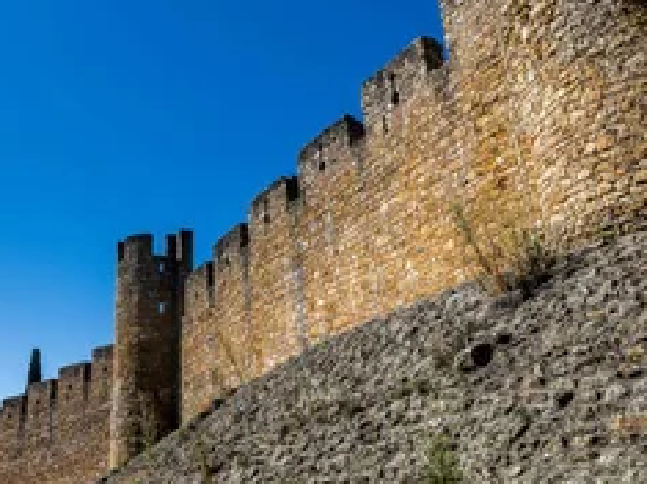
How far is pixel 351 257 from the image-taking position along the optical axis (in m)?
13.9

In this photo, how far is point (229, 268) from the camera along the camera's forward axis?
1838 centimetres

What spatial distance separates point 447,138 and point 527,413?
5.89 m

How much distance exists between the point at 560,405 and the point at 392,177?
23.0 feet

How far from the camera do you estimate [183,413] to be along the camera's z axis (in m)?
19.8

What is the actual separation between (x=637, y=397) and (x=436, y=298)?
4145mm

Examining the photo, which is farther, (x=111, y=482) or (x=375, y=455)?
(x=111, y=482)

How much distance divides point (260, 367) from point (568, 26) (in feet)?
32.2

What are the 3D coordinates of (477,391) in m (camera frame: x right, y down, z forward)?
(1.16, 1.17, 7.22)

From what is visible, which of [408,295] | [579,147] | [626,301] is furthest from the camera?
[408,295]

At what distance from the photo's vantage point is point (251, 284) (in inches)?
681

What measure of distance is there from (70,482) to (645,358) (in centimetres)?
1897

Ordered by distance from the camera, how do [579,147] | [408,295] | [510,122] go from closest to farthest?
[579,147], [510,122], [408,295]

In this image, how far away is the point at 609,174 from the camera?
8.19m

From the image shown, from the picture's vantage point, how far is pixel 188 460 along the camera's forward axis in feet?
34.5

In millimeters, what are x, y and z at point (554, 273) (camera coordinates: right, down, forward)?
(1975, 256, 8130)

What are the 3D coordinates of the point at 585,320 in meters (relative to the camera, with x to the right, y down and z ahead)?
(1.94, 0.58, 7.11)

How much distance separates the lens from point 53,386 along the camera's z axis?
24027mm

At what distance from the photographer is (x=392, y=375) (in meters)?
8.64

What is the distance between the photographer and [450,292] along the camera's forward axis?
32.3 ft

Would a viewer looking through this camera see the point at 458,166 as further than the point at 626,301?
Yes

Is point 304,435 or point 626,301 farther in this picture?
point 304,435

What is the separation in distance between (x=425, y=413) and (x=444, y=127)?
5305mm
